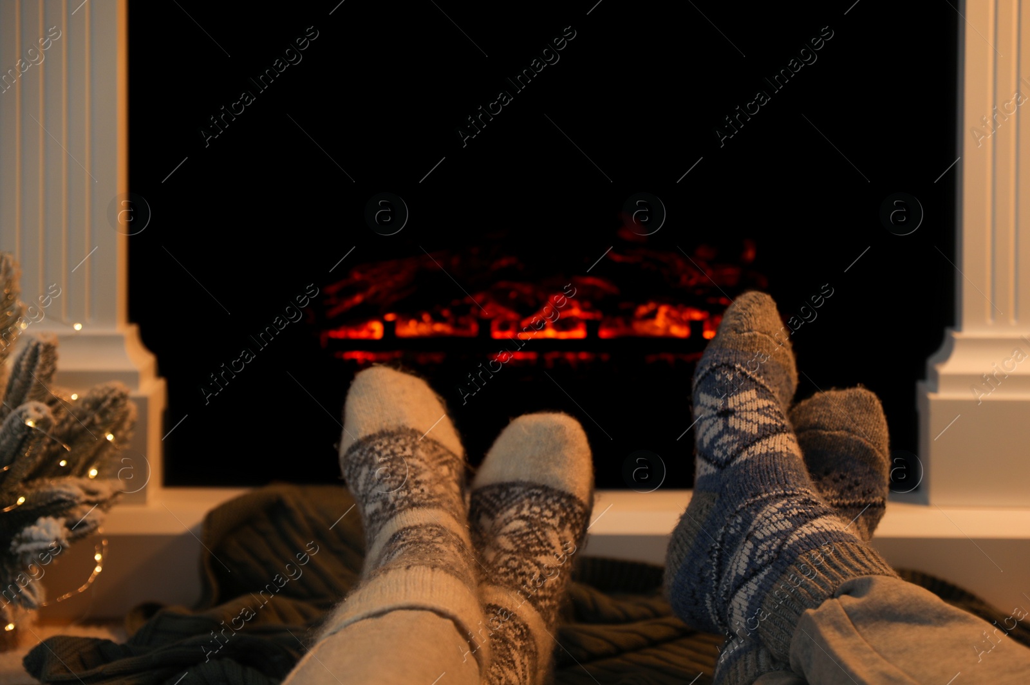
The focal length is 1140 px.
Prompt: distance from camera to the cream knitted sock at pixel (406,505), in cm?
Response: 90.2 centimeters

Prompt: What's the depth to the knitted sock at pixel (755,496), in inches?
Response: 33.1 inches

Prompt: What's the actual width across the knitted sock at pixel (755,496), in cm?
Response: 9.3 centimeters

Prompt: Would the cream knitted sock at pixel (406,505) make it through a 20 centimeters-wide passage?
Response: yes

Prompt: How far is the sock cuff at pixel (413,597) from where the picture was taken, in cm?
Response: 70.6 centimeters

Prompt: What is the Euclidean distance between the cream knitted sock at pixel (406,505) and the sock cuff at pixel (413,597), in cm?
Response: 20.0 centimeters

